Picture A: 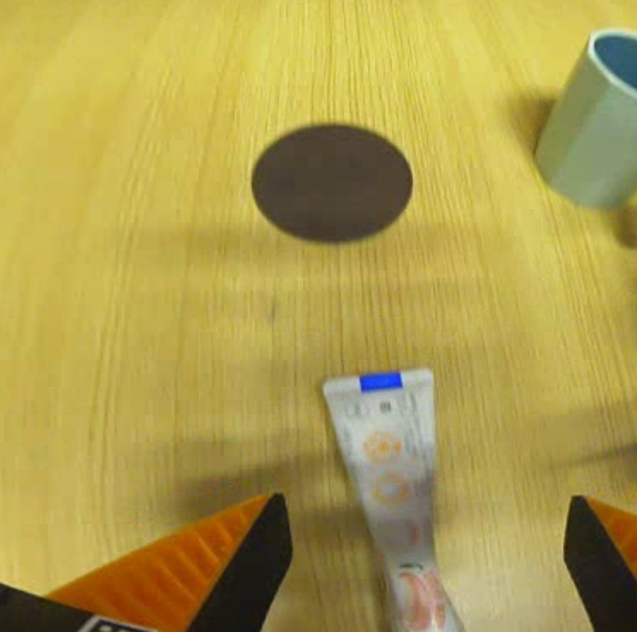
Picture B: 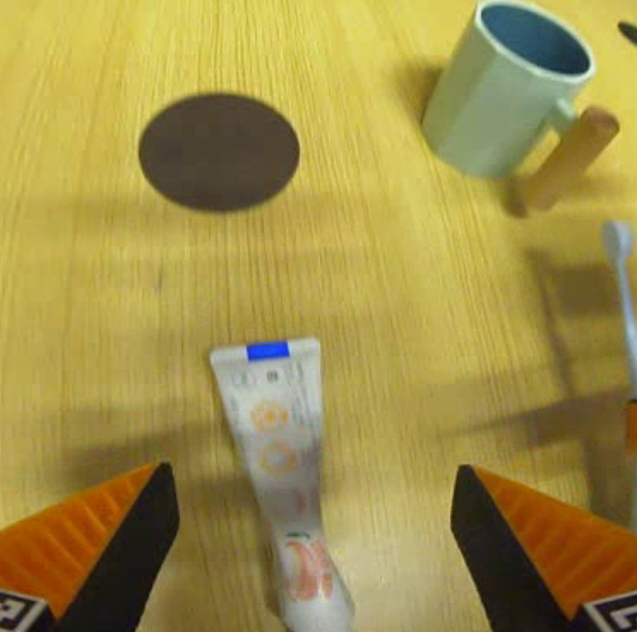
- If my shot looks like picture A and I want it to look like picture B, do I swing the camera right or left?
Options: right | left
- right
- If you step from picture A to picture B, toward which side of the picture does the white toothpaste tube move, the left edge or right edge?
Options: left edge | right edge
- left edge
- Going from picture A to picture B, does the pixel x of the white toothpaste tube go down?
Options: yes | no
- yes
